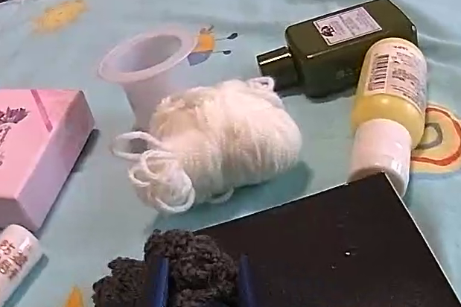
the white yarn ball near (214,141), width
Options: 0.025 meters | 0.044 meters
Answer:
0.044 meters
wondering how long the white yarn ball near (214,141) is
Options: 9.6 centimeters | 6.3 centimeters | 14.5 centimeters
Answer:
6.3 centimeters
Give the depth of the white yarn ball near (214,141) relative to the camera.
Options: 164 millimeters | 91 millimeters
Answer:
164 millimeters
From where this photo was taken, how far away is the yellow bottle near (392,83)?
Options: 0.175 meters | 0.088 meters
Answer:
0.175 meters
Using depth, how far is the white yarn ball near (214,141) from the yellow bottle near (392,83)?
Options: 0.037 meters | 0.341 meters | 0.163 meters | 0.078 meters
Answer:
0.078 meters
